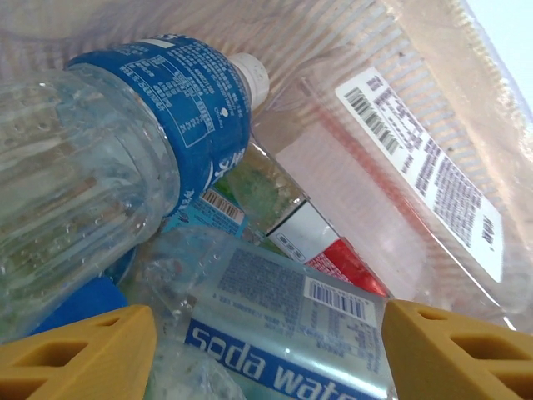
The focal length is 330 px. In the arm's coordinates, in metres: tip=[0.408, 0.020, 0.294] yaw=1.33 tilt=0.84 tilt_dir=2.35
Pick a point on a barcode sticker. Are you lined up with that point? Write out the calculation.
Barcode sticker: at (351, 304)
Spot straight below the gripper: (223, 307)
Error right in the picture: about 0.055 m
Error up in the picture: about 0.000 m
Picture right, in the arm's axes = (cos(yaw), sin(yaw)) = (cos(1.33), sin(1.33)) = (0.238, 0.971)
Picture up, in the arm's axes = (-sin(yaw), cos(yaw)) = (-0.971, 0.238)
Move = error right * picture right + error up * picture up = 0.055 * (0.238, 0.971) + 0.000 * (-0.971, 0.238) = (0.013, 0.053) m
Goal = tip + move = (0.408, 0.020) + (0.013, 0.053) = (0.421, 0.073) m
Length of the move = sqrt(0.013^2 + 0.053^2) = 0.055 m
Lined up (within 0.02 m)? 0.055 >= 0.02, so no
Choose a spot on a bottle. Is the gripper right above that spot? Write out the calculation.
Bottle: at (113, 139)
Spot straight below the gripper: (223, 307)
Error right in the picture: about -0.044 m
Error up in the picture: about 0.050 m
Picture right, in the arm's axes = (cos(yaw), sin(yaw)) = (cos(1.33), sin(1.33)) = (0.238, 0.971)
Picture up, in the arm's axes = (-sin(yaw), cos(yaw)) = (-0.971, 0.238)
Move = error right * picture right + error up * picture up = -0.044 * (0.238, 0.971) + 0.050 * (-0.971, 0.238) = (-0.059, -0.031) m
Goal = tip + move = (0.408, 0.020) + (-0.059, -0.031) = (0.349, -0.011) m
Length of the move = sqrt((-0.059)^2 + (-0.031)^2) = 0.067 m
Lined up (within 0.02 m)? 0.067 >= 0.02, so no
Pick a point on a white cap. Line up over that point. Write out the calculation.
White cap: at (251, 67)
Spot straight below the gripper: (223, 307)
Error right in the picture: about 0.009 m
Error up in the picture: about 0.103 m
Picture right, in the arm's axes = (cos(yaw), sin(yaw)) = (cos(1.33), sin(1.33)) = (0.238, 0.971)
Picture up, in the arm's axes = (-sin(yaw), cos(yaw)) = (-0.971, 0.238)
Move = error right * picture right + error up * picture up = 0.009 * (0.238, 0.971) + 0.103 * (-0.971, 0.238) = (-0.098, 0.033) m
Goal = tip + move = (0.408, 0.020) + (-0.098, 0.033) = (0.310, 0.053) m
Length of the move = sqrt((-0.098)^2 + 0.033^2) = 0.103 m
Lined up to begin with (within 0.02 m)? 0.103 >= 0.02, so no
